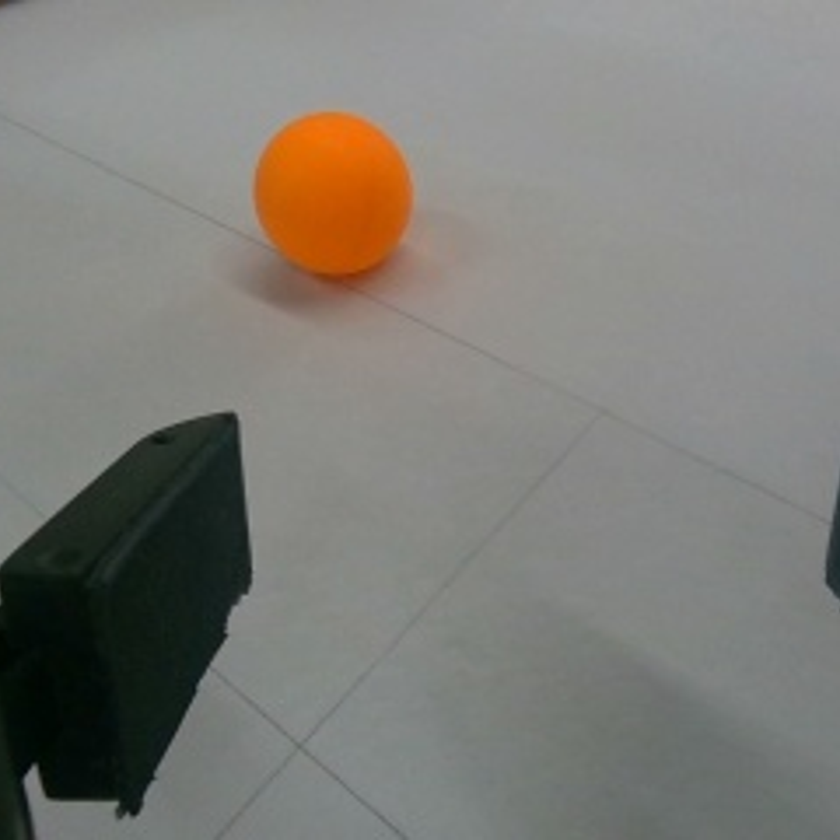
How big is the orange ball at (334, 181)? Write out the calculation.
Real size: about 3.9 cm
Opposite edges: (334, 113), (334, 274)
Size in the image = 274 - 113 = 161 px
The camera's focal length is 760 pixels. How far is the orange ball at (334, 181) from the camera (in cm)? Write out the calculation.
Depth = focal length * real size / size in the image = 760 * 3.9 / 161 = 18.4 cm
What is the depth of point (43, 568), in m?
0.065
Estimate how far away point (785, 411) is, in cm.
17.0
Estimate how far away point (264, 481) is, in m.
0.159
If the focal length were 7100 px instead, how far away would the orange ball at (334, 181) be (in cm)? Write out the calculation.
Depth = focal length * real size / size in the image = 7100 * 3.9 / 161 = 172.0 cm
